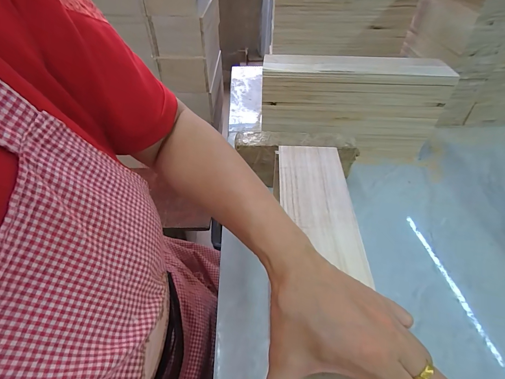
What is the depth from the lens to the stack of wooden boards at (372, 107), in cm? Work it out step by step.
Edges: (261, 85), (454, 89)
Real size across the line of sight: about 39.7 cm
Size in pixels = sqrt((454 - 261)^2 + (89 - 85)^2) = 193 px
Focal length: about 270 px
Depth = focal length * real size / size in pixels = 270 * 39.7 / 193 = 55.5 cm
